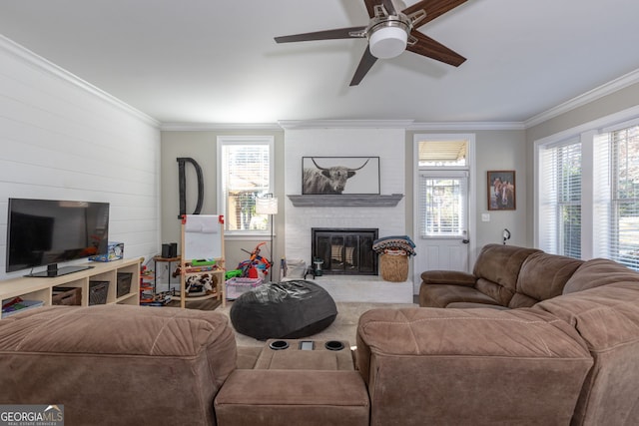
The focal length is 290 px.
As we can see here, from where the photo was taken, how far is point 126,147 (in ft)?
12.4

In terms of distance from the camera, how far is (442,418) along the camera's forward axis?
2.61 ft

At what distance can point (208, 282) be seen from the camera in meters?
4.10

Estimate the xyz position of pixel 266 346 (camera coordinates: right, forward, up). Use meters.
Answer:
(-0.30, 1.64, -0.75)

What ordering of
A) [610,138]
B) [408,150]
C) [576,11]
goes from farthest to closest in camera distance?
[408,150] → [610,138] → [576,11]

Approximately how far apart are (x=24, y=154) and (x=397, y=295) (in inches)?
167

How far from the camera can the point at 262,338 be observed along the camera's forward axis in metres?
2.72

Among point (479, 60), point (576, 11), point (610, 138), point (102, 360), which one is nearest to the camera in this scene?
point (102, 360)

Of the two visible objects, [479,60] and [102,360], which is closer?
[102,360]

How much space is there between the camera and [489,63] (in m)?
2.66

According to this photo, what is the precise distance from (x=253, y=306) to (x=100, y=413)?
201 cm

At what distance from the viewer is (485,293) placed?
286 cm

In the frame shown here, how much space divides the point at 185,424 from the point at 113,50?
289 cm

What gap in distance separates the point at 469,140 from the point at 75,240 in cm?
507

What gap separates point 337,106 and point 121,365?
352 cm

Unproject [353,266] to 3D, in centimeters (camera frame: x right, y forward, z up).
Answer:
(52, 436, -81)

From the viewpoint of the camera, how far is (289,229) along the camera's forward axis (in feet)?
14.6

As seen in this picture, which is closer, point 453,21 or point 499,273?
point 453,21

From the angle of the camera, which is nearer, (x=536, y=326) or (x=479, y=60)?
(x=536, y=326)

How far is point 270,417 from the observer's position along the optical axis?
2.58ft

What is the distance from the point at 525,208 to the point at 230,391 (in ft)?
16.2

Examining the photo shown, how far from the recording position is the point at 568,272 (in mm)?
2051

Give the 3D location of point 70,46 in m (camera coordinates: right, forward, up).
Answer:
(-2.05, 2.40, 1.37)
